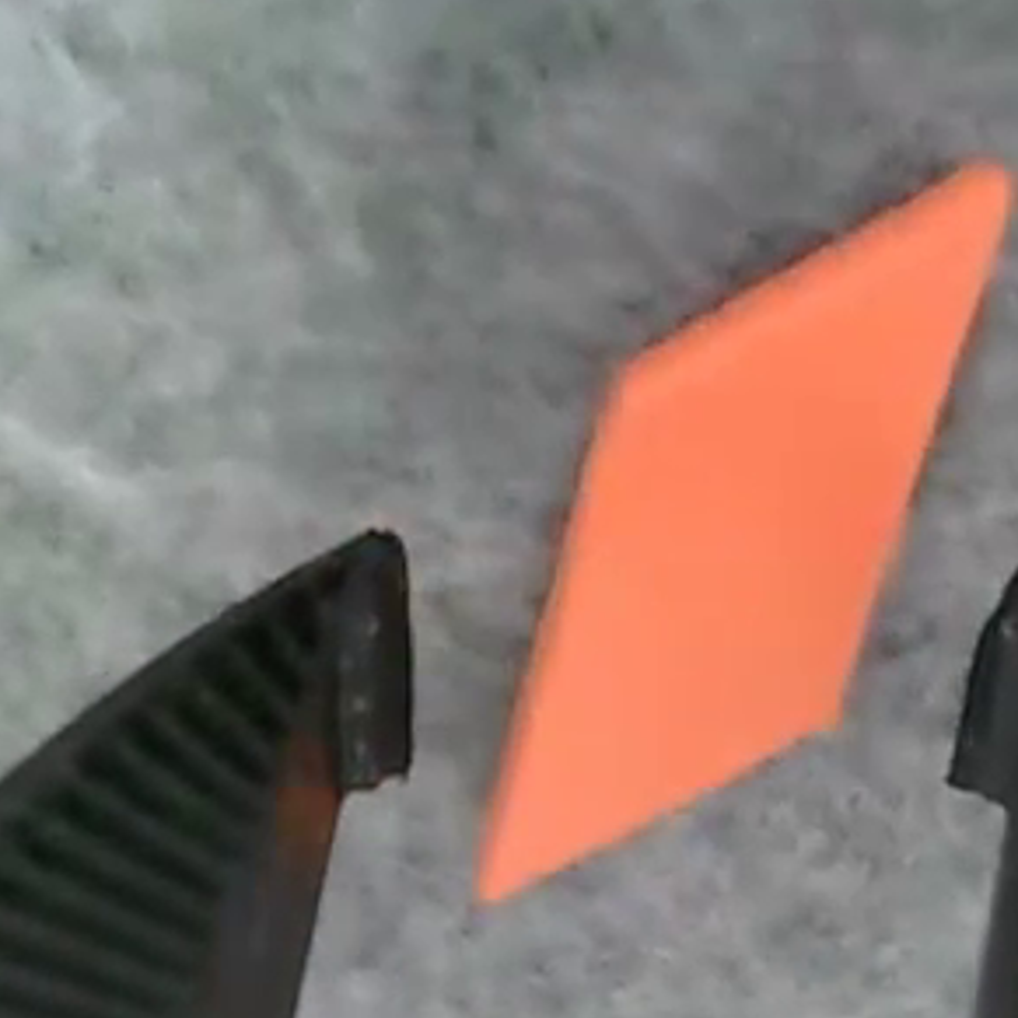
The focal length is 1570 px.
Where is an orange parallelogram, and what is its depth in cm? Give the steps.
Location: (746, 515)
Edge pixels: (582, 478), (883, 580)
Size in pixels = √((883 - 582)² + (580 - 478)²) = 318 px
Actual size ≈ 2.7 cm
Depth = focal length · actual size / size in pixels = 1570 · 2.7 / 318 = 13.3 cm
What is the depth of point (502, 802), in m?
0.14
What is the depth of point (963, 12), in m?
0.13
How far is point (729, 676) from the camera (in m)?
0.14
